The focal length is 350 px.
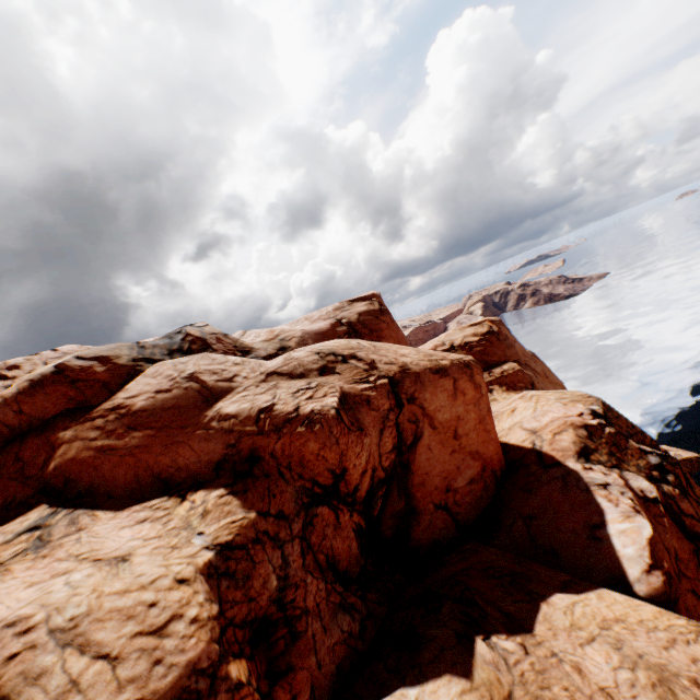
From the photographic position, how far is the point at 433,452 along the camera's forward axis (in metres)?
19.1

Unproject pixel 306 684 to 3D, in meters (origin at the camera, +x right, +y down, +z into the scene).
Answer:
(-1.26, 9.73, 10.19)

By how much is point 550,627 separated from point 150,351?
72.2 feet

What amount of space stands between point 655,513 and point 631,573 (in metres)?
4.28

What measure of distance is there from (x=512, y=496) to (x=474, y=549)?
6.43 m

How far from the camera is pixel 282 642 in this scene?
10945 millimetres

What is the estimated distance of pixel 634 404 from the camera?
47719 millimetres

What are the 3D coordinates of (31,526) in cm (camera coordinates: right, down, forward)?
(-1102, 610, 1209)

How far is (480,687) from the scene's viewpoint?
9477 millimetres

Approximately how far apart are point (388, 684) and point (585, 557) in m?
11.2

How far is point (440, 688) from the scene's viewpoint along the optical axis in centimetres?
938

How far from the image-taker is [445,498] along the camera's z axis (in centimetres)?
1903

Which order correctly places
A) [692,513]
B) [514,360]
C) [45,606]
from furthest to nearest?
[514,360] → [692,513] → [45,606]

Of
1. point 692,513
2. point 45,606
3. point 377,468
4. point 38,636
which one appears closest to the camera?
point 38,636

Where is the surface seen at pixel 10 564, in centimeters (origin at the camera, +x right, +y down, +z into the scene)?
(-1045, 661, 1077)

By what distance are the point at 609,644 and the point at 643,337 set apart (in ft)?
242

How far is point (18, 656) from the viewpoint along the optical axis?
22.7 ft

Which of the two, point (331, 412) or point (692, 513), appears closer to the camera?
point (331, 412)

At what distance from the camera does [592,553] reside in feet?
51.3

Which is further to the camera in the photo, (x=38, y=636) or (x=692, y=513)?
(x=692, y=513)

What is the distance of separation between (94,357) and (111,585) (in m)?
13.5

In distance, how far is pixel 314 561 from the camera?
1291 cm
